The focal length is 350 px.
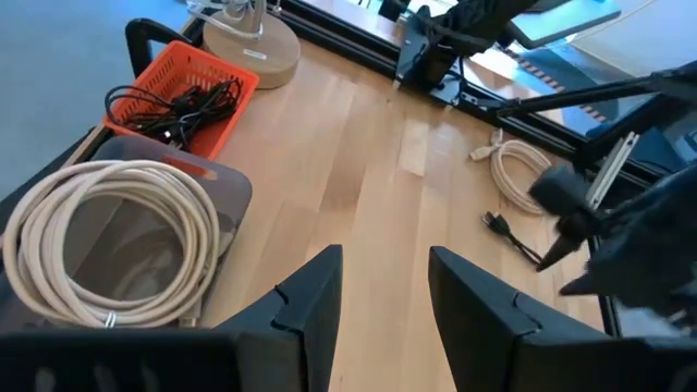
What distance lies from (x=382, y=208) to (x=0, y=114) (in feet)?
4.757

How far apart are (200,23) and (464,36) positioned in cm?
39.2

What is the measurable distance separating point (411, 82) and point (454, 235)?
286mm

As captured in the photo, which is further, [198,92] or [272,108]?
[272,108]

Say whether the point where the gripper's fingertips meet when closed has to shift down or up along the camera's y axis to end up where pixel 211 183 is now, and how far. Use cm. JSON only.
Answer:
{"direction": "up", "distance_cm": 3.5}

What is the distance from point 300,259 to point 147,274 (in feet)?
0.518

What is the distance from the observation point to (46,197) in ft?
0.840

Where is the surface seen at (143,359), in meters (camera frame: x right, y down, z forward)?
(-0.021, 0.016, 0.036)

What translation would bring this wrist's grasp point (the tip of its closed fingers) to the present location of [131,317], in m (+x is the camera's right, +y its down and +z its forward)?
(-0.182, 0.073, 0.163)

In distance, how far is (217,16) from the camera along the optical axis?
501 millimetres

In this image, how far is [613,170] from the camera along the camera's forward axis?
0.652m

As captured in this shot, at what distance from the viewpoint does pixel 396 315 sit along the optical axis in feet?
1.394

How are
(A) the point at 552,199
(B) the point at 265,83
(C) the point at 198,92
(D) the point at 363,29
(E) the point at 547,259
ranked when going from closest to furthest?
(A) the point at 552,199
(E) the point at 547,259
(C) the point at 198,92
(B) the point at 265,83
(D) the point at 363,29

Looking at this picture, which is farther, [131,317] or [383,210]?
[383,210]

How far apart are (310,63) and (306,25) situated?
0.259ft

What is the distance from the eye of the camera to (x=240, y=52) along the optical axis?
0.497 m

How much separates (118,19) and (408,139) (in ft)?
5.465

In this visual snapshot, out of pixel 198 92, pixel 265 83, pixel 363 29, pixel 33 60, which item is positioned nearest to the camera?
pixel 198 92

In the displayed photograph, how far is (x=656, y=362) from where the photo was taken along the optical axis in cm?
3.5

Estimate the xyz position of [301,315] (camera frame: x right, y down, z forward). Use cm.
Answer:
(-0.9, 2.1, 6.4)

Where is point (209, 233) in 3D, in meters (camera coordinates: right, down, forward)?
(-0.140, 0.033, 0.345)

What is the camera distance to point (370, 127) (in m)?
0.563

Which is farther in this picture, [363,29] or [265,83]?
[363,29]

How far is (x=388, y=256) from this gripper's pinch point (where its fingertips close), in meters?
0.358

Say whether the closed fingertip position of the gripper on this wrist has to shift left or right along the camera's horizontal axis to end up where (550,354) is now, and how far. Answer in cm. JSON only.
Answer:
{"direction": "right", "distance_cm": 1.8}

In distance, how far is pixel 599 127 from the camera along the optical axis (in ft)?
2.278

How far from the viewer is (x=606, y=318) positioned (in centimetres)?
54.1
